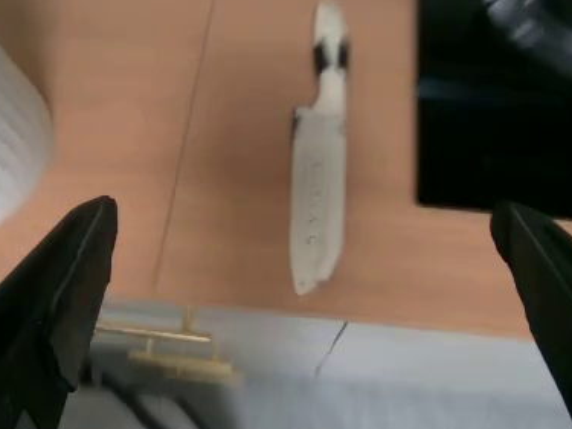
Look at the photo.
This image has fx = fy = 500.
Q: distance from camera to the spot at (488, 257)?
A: 39.2 centimetres.
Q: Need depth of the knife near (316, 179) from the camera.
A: 39.6 centimetres.
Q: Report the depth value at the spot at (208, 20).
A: 44.9 centimetres.
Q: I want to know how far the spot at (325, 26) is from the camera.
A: 45.3 centimetres.
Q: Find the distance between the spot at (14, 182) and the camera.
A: 39.2 centimetres.
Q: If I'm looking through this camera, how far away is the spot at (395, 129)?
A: 43.1 centimetres.
